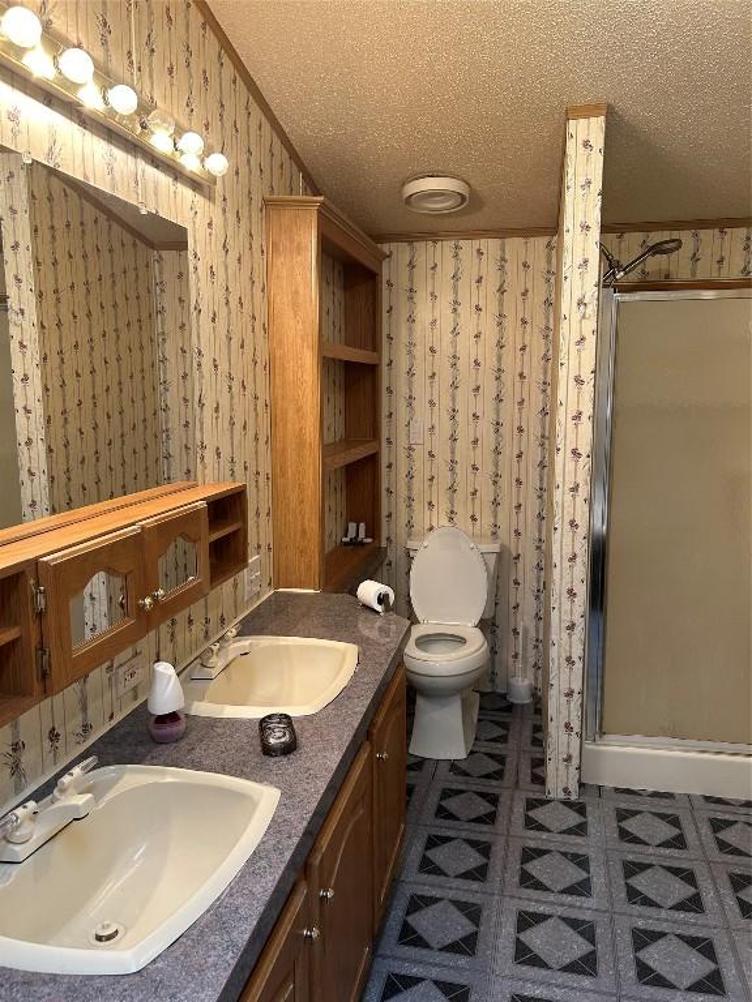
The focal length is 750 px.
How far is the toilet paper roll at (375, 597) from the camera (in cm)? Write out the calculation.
Opposite edges: (357, 587), (393, 605)
Actual span ≈ 12.8 cm
Span in pixels = √((393 - 357)² + (605 - 587)²) = 40 px
Depth = focal length · actual span / span in pixels = 750 · 12.8 / 40 = 240.0 cm
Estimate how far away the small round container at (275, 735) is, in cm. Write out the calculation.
Opposite edges: (277, 713), (277, 757)
Actual span ≈ 9.0 cm
Span in pixels = 757 - 713 = 44 px
Depth = focal length · actual span / span in pixels = 750 · 9.0 / 44 = 153.4 cm
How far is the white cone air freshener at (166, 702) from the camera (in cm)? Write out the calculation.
Opposite edges: (162, 661), (168, 743)
Actual span ≈ 16.8 cm
Span in pixels = √((168 - 162)² + (743 - 661)²) = 82 px
Depth = focal length · actual span / span in pixels = 750 · 16.8 / 82 = 153.7 cm
